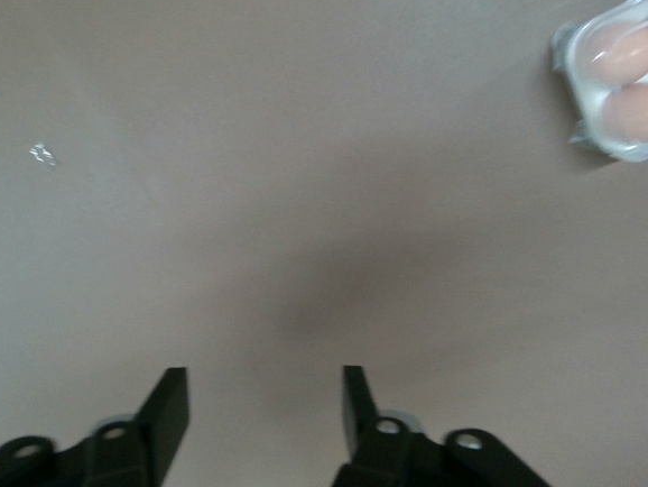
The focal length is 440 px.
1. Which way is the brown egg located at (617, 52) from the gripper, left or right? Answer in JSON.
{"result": "right"}
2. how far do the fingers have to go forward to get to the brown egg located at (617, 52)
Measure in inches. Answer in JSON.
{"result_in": 4.8}
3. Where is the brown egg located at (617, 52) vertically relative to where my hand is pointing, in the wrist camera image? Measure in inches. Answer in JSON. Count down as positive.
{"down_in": -6.3}
